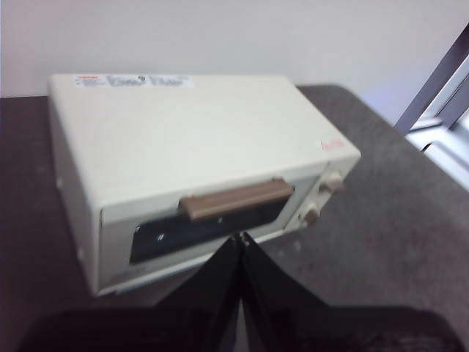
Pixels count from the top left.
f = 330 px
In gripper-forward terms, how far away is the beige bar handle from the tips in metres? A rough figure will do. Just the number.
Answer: 0.22
